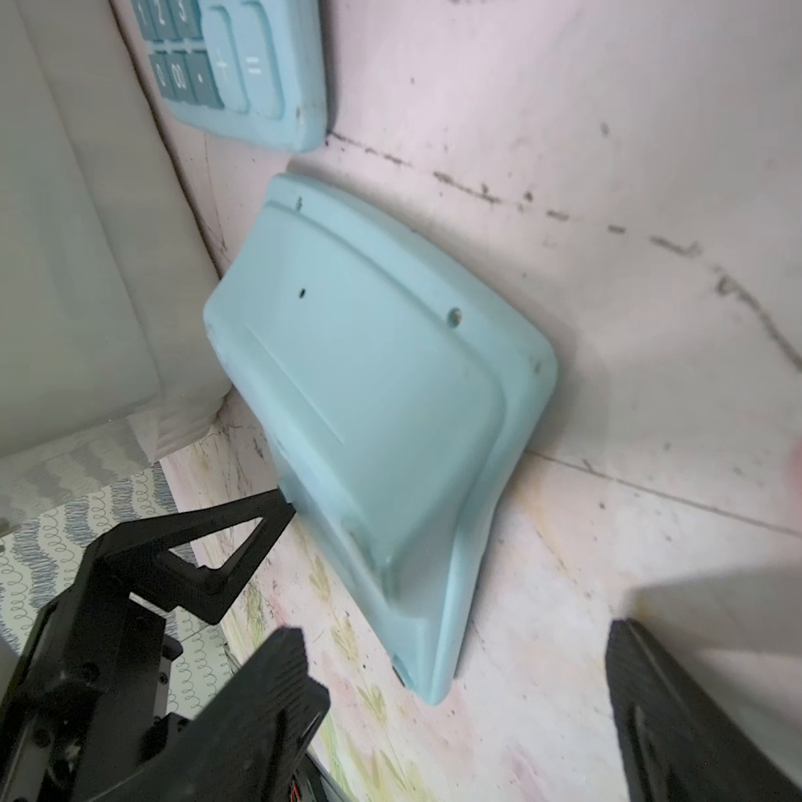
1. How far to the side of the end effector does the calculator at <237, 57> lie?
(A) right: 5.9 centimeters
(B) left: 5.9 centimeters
B
